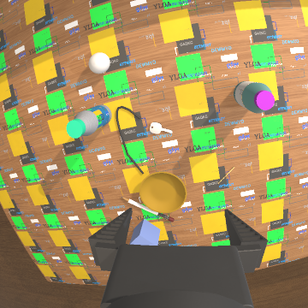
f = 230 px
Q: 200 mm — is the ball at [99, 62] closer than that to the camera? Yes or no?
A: no
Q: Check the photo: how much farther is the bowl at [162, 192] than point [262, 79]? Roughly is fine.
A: ~109 mm
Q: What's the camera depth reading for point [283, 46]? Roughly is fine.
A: ~371 mm
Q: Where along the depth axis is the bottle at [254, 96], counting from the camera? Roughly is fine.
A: ~320 mm
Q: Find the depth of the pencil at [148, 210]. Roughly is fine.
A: ~526 mm
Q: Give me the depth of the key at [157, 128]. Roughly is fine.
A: ~463 mm
